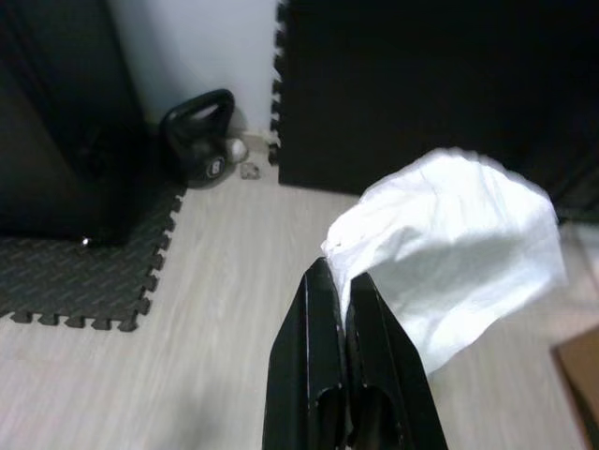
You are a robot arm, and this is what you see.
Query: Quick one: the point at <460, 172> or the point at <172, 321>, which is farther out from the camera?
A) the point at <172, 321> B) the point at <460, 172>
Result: A) the point at <172, 321>
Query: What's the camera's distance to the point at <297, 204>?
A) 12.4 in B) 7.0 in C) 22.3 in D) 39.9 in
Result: D) 39.9 in
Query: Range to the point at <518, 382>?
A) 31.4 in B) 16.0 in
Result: A) 31.4 in
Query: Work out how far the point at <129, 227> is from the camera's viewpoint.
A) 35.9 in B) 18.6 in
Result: A) 35.9 in
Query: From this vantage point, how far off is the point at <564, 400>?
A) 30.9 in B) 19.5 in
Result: A) 30.9 in
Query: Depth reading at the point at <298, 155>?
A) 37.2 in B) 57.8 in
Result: A) 37.2 in
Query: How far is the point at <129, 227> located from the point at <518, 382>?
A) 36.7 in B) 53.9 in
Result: A) 36.7 in
